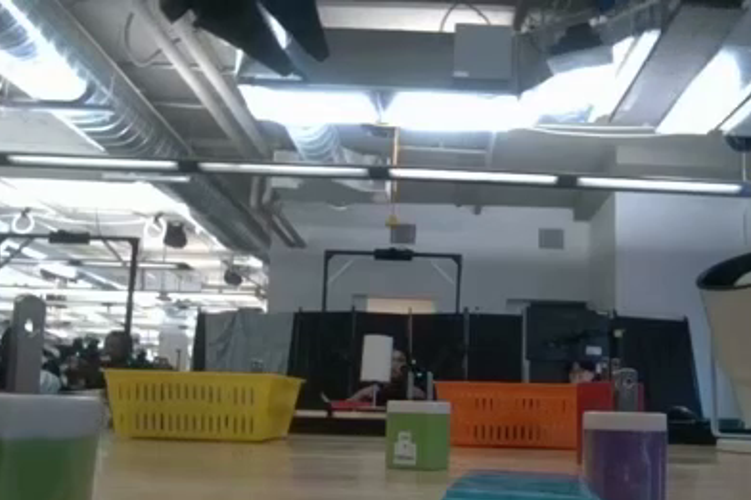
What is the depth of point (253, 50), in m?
0.507
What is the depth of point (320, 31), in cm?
48.0
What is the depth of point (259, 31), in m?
0.510
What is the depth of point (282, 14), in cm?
44.8
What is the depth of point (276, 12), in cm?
44.9
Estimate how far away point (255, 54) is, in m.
0.512
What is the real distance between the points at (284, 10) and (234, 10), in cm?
7.7
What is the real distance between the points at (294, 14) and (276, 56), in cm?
7.2
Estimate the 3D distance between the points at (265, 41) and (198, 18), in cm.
5.2
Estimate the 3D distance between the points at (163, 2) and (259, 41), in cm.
7.7
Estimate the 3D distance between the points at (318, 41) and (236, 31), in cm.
7.3
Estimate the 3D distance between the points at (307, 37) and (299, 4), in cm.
2.2
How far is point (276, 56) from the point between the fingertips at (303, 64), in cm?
2.8
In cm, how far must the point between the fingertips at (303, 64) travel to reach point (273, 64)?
2.8
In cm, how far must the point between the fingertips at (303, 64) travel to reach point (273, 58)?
2.9
